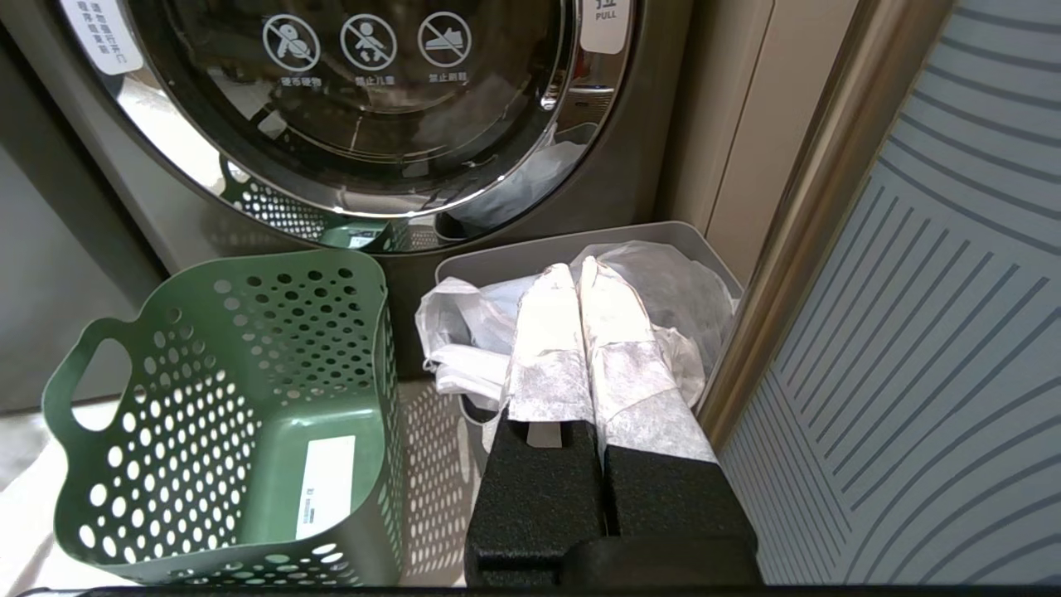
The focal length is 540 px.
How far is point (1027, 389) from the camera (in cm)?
21.1
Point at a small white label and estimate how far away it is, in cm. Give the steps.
Pixel: (329, 453)
Opposite edges: (302, 484), (351, 490)
Span in pixels = √((351 - 302)² + (490 - 484)²) = 49 px
Actual span ≈ 7.5 cm
Distance from the camera = focal length · actual span / span in pixels = 540 · 7.5 / 49 = 82.7 cm
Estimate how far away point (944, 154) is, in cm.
23.7
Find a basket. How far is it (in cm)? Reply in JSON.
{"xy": [255, 419], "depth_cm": 80.3}
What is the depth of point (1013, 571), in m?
0.227
